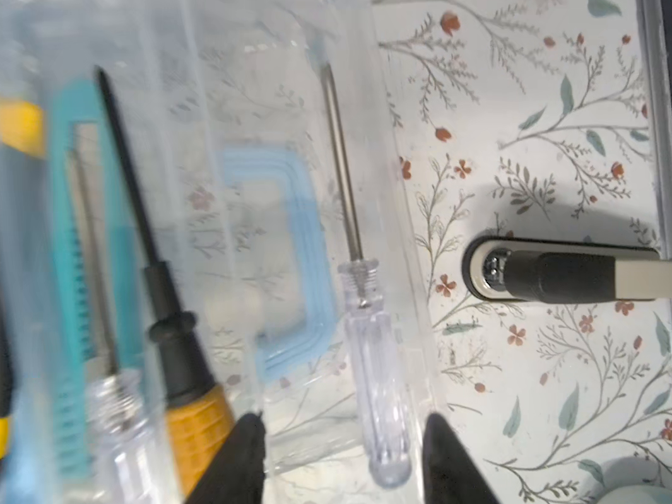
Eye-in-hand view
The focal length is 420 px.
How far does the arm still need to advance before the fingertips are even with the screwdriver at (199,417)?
around 2.8cm
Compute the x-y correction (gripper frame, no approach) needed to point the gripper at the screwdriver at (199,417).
left: 4.4cm, down: 3.0cm
